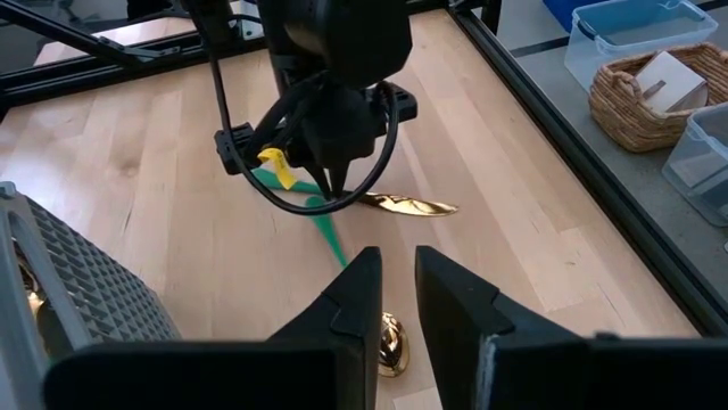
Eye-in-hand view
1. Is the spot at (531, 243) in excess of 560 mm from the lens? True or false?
False.
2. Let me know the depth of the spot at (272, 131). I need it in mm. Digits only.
286
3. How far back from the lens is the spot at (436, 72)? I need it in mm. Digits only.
512
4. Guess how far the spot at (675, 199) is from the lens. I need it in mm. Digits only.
1278
